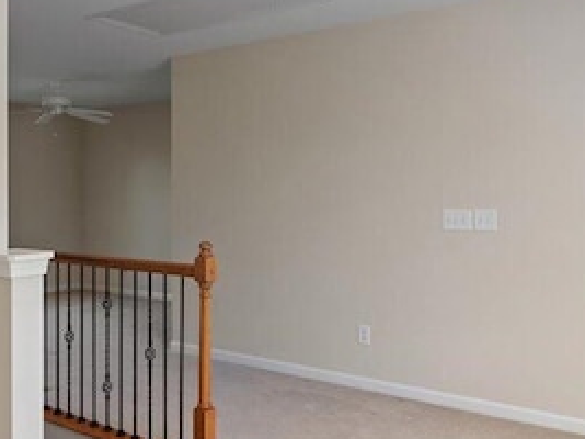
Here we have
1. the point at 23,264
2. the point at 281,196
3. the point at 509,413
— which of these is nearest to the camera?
the point at 23,264

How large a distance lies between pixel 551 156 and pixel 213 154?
2.53m

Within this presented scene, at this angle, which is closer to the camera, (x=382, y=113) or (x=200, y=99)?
(x=382, y=113)

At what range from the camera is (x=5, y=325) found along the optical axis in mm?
2286

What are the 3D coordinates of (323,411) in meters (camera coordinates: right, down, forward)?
(0.17, 1.14, 4.21)

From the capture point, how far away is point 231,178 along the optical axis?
5361 mm

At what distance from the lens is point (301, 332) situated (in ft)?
16.4

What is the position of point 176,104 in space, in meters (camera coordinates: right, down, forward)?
(-0.97, -0.95, 5.64)

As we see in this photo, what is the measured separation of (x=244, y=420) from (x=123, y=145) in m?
6.02

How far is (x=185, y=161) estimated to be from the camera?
5.63m

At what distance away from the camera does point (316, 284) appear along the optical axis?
193 inches

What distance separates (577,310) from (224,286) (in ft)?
8.39

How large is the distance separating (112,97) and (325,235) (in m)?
4.32

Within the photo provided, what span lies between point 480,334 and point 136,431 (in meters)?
2.07

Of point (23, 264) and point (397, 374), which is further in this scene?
point (397, 374)

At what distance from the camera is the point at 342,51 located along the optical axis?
4742mm

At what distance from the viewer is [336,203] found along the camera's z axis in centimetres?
481

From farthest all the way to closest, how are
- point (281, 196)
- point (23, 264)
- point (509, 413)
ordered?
point (281, 196), point (509, 413), point (23, 264)

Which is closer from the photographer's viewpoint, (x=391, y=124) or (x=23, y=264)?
(x=23, y=264)

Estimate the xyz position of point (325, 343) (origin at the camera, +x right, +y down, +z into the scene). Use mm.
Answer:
(216, 854, 4887)

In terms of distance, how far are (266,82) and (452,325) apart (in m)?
2.17

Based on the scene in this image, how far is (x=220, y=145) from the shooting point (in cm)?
541

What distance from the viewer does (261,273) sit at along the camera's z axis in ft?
17.1
